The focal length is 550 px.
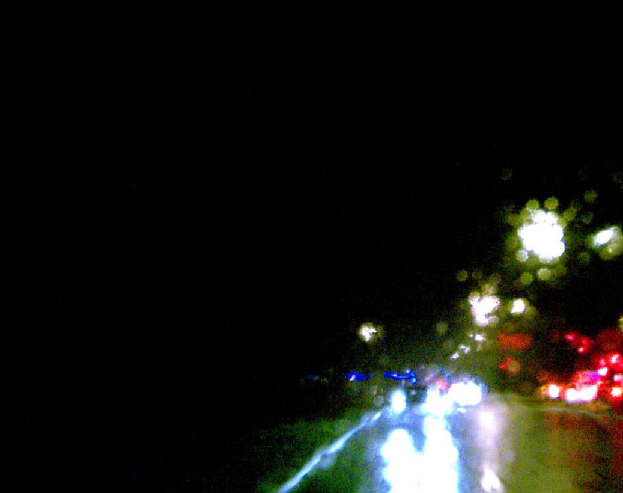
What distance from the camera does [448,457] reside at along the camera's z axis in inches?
457

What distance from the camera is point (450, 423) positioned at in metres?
22.2

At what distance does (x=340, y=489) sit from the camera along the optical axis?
8.53m

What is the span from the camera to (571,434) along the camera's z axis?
599 inches

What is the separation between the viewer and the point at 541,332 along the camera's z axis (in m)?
49.0

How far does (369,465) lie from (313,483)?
6.55ft

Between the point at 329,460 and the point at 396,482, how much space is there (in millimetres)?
3602

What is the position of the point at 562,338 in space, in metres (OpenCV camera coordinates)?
(27.81, 9.43, 57.45)

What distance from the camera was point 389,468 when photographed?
1035 cm

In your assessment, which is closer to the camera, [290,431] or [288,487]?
[288,487]

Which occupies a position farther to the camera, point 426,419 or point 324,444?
point 426,419

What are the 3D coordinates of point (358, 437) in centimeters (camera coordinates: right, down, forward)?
(142, 614, 1733)

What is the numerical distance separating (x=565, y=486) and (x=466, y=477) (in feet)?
6.16

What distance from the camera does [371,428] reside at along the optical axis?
67.2 ft

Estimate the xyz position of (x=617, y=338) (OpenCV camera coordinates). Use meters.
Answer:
(33.18, 9.07, 54.88)

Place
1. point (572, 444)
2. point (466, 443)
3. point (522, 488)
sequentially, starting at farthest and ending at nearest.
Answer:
point (466, 443)
point (572, 444)
point (522, 488)

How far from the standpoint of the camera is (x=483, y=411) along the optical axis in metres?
31.2

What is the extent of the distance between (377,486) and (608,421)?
52.5 feet

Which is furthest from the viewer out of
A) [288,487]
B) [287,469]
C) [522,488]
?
[287,469]

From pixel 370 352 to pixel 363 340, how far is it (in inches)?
86.2

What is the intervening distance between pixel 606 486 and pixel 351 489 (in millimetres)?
4106

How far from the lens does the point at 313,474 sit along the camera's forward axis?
10.1 m

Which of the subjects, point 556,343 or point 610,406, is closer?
point 610,406
